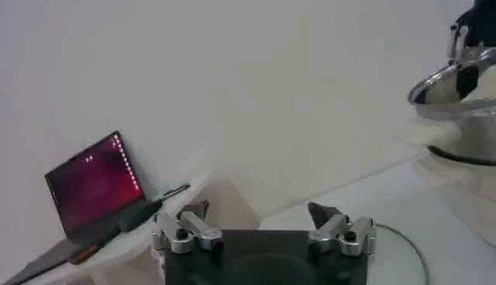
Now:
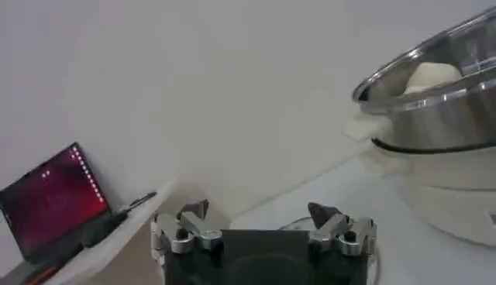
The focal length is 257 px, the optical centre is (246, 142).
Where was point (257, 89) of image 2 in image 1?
[297, 88]
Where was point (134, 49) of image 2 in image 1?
[177, 44]
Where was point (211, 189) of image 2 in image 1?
[241, 186]
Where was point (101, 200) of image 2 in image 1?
[137, 187]
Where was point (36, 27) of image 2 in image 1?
[90, 21]
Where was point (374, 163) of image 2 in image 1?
[429, 172]
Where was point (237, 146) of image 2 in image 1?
[272, 145]
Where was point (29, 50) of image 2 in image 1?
[83, 43]
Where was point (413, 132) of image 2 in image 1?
[485, 141]
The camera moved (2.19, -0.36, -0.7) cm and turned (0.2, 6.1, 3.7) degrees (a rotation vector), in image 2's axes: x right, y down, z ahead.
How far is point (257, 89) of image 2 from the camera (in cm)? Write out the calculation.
In image 1: (297, 88)
Lens distortion: small
Without the rotation = (297, 88) rotated by (-0.2, -6.1, -3.7) degrees = (266, 87)
Shift in x = 266 - 257 = 9 px, too small to triangulate
Estimated depth ≈ 68.7 cm
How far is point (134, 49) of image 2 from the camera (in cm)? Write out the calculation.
In image 1: (177, 44)
Lens distortion: small
Without the rotation = (177, 44) rotated by (-0.2, -6.1, -3.7) degrees = (140, 47)
Shift in x = 140 - 134 = 6 px, too small to triangulate
Estimated depth ≈ 70.2 cm
